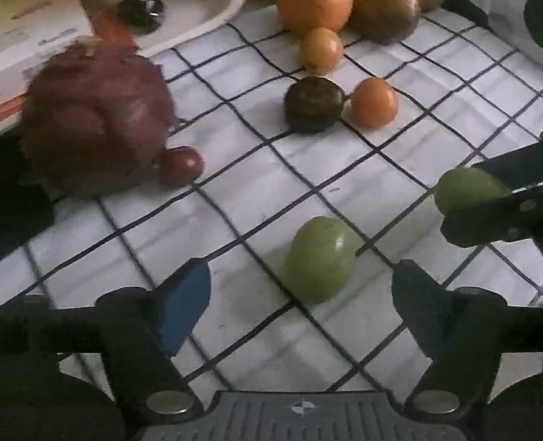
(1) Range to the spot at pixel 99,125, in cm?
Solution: 18
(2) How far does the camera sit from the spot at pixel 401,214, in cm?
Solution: 22
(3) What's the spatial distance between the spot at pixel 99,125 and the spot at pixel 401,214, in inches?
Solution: 6
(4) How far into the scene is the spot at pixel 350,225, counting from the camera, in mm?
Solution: 219
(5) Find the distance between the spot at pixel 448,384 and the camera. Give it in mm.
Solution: 67
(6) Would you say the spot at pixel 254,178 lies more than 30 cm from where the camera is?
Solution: no
